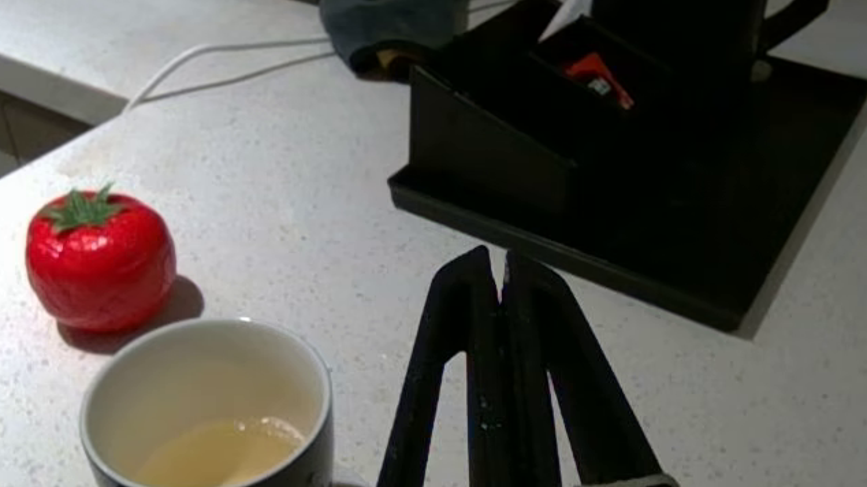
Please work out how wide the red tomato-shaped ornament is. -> About 7 centimeters, judging by the image.
